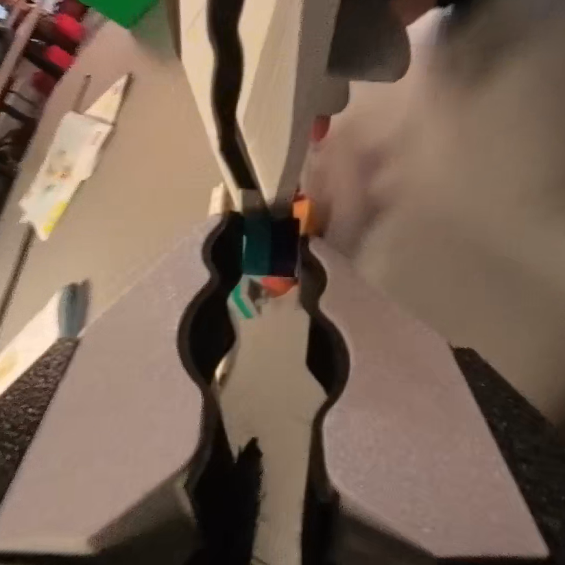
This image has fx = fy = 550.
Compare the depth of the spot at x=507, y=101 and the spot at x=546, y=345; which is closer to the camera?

spot at x=546, y=345

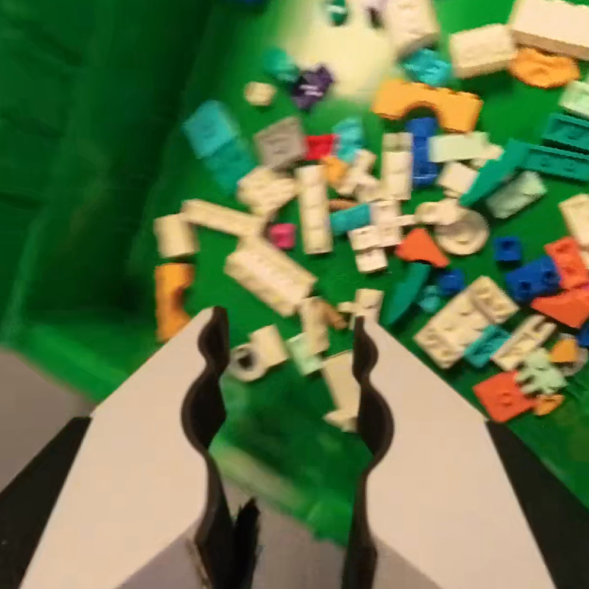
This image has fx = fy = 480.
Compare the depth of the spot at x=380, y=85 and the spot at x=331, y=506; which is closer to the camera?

spot at x=331, y=506

